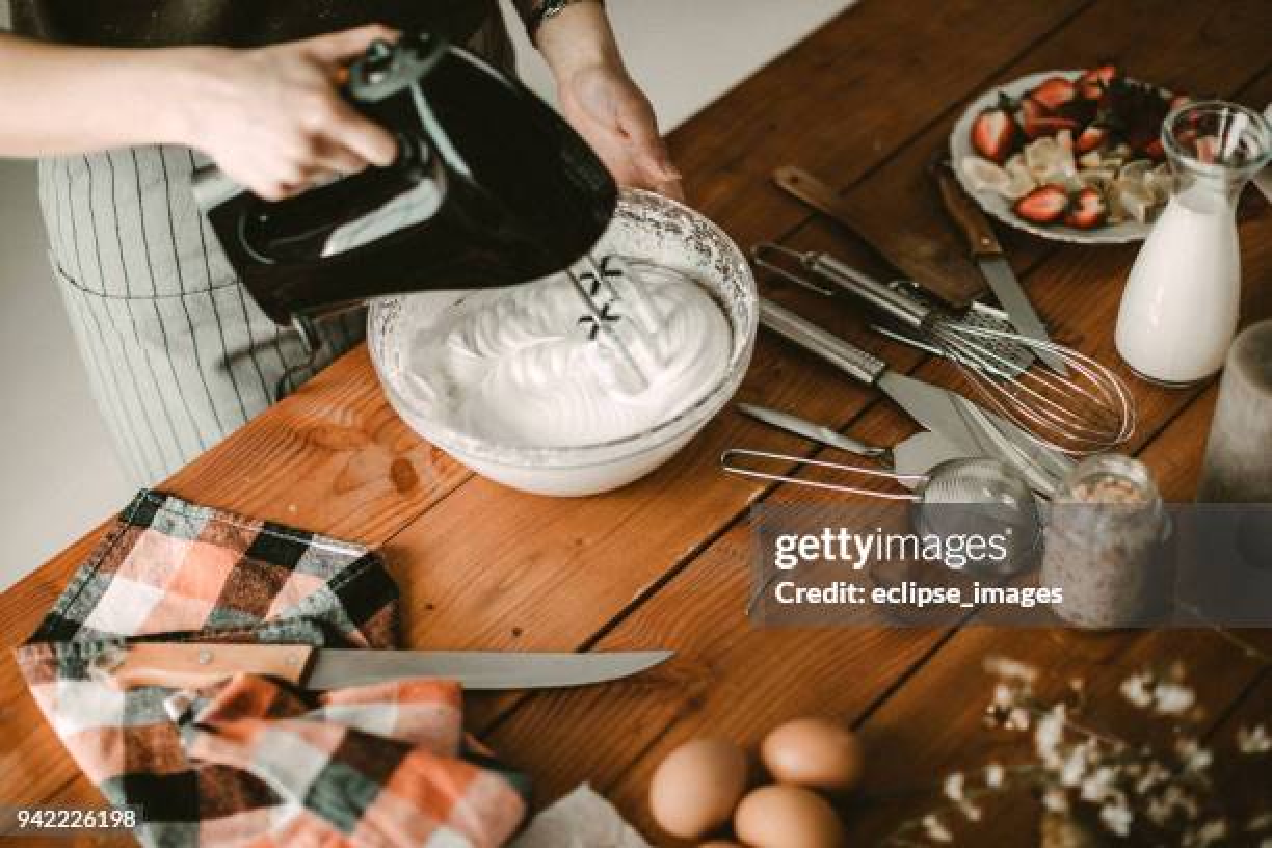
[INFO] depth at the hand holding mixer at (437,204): 969 mm
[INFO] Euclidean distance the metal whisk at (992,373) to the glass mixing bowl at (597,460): 268 mm
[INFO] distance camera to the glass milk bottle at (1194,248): 1093 mm
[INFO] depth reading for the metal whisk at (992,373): 1160 mm
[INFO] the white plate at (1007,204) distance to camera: 1234 mm
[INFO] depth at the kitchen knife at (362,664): 1037 mm
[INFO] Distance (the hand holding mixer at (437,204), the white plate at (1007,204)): 436 mm
